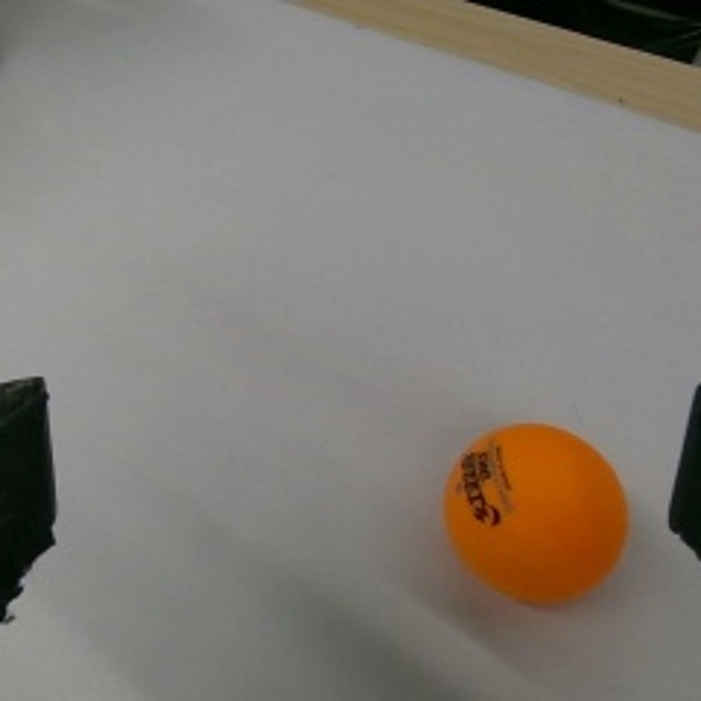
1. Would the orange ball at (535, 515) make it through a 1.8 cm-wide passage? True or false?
false
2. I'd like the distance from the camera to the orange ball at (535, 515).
13.1 cm
